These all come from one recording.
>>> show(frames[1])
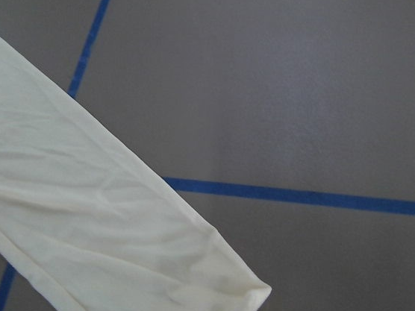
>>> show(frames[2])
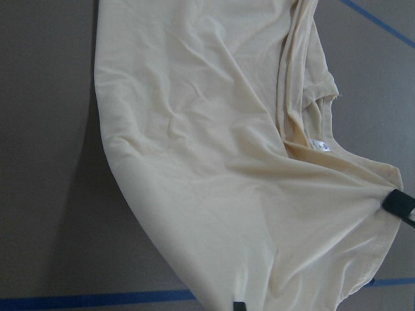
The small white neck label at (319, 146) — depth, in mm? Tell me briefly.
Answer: It's about 420 mm away.
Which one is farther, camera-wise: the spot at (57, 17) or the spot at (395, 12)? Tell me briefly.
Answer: The spot at (395, 12) is deeper.
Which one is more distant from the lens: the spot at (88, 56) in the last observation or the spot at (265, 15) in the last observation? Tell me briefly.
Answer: The spot at (265, 15) in the last observation is more distant.
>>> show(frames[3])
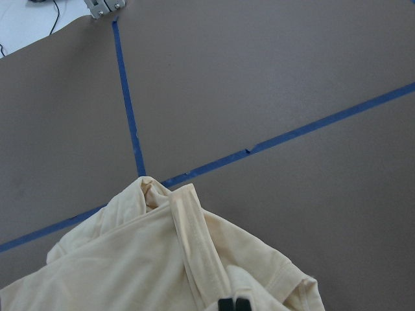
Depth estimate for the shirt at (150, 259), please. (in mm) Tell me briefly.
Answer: The depth is 276 mm.
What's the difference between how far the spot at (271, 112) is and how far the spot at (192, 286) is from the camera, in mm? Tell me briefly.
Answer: Approximately 106 mm.
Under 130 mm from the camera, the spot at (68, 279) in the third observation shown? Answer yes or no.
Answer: no
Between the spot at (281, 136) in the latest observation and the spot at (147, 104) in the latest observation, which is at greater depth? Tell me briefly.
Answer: I'd go with the spot at (147, 104) in the latest observation.
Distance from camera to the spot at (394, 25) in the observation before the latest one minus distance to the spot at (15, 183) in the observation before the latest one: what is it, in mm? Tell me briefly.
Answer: It's 326 mm deeper.
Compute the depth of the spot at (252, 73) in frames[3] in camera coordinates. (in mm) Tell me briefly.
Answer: About 391 mm from the camera.
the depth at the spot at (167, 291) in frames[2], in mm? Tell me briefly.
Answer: It's roughly 300 mm from the lens.
